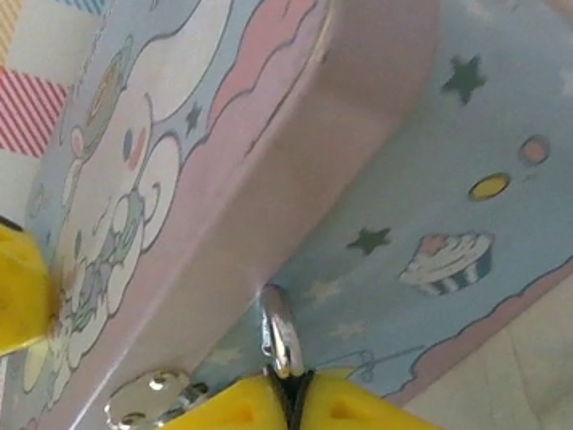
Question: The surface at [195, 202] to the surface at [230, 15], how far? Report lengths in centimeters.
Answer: 2.9 cm

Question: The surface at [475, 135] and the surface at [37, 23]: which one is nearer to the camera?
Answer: the surface at [475, 135]

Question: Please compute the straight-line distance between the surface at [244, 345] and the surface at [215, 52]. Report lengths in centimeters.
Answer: 5.0 cm

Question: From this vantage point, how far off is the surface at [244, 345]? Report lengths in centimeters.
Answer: 11.0 cm

